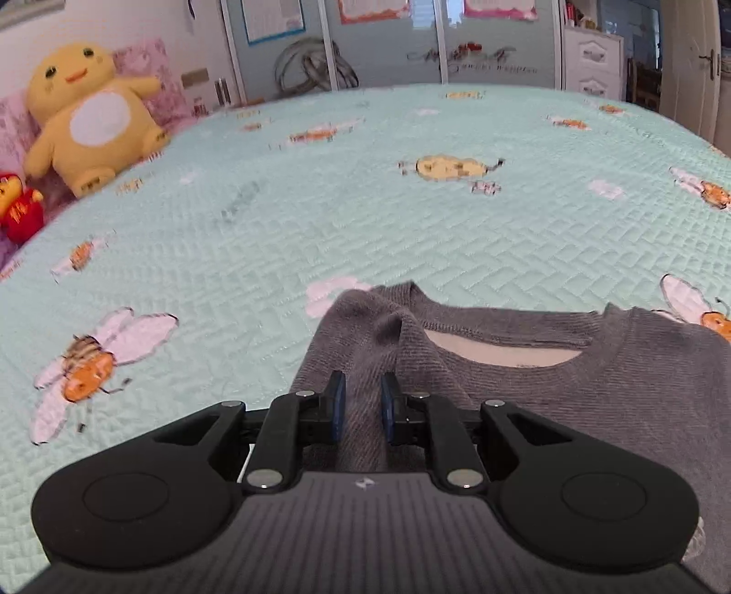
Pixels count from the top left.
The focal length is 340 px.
**Question:** how far is it the pale green quilted bedspread at (x=366, y=220) to the surface at (x=513, y=38)
**Answer:** 186.8 cm

**Question:** Distance of the pale green quilted bedspread at (x=366, y=220) from the lens?
**Answer:** 32.2 cm

**Question:** Okay, the surface at (x=496, y=230) versus the surface at (x=147, y=196): which one's closer to the camera?
**Answer:** the surface at (x=496, y=230)

**Question:** Could you work out the distance between the surface at (x=567, y=322) and the surface at (x=263, y=507)?
**Answer:** 19.9 cm

